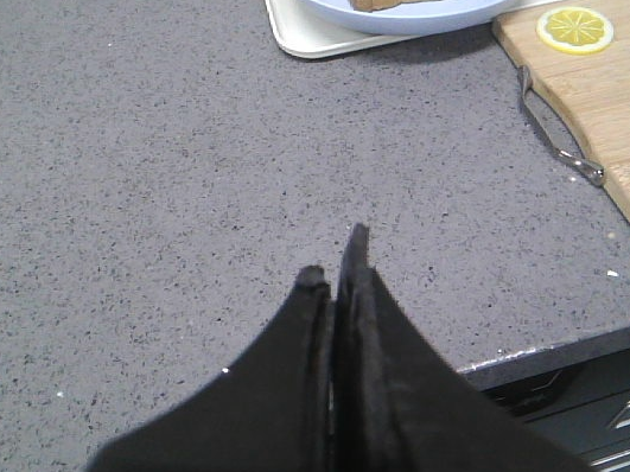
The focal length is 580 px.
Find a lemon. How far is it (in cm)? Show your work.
Pixel: (572, 30)
Edge pixels: (536, 30), (612, 30)
Size in the image = 612 - 536 = 76 px
Actual size ≈ 5.7 cm
Depth = focal length × actual size / size in the image = 580 × 5.7 / 76 = 43.5 cm
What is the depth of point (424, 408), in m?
0.067
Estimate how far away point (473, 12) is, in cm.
43.5
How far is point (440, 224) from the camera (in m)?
0.371
